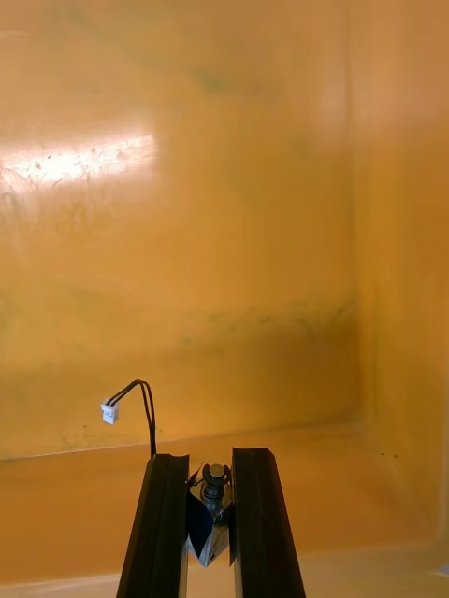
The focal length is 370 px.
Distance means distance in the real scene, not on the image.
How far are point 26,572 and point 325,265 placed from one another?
0.591ft

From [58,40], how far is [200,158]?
0.07 m

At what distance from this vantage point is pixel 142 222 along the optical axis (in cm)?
16.3

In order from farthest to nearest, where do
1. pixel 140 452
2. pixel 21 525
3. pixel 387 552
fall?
1. pixel 140 452
2. pixel 21 525
3. pixel 387 552

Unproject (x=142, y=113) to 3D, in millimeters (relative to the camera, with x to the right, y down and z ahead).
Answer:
(-30, -72, 149)

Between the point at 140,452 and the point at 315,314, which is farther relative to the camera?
the point at 140,452

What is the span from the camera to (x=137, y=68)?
144mm

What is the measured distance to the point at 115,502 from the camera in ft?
0.56

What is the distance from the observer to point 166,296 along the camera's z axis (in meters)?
0.17

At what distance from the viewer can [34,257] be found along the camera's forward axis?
0.553 feet

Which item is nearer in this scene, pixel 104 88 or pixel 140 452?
pixel 104 88

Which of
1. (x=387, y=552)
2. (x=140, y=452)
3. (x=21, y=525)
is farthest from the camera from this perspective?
(x=140, y=452)

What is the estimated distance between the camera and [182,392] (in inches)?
7.50

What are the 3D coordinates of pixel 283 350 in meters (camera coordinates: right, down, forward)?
(0.034, 0.030, 0.183)

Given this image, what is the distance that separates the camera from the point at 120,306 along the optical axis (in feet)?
0.58

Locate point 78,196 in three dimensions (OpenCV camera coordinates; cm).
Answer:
(-6.0, -4.1, 16.0)

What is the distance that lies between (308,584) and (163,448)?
0.297 ft

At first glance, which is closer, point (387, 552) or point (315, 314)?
point (387, 552)

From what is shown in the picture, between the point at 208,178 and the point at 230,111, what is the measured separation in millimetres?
28

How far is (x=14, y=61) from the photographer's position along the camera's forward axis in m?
0.14

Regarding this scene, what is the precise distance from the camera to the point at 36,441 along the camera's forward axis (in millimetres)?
201

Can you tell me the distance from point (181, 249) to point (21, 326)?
0.09 meters

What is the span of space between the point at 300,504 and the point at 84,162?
17.3cm
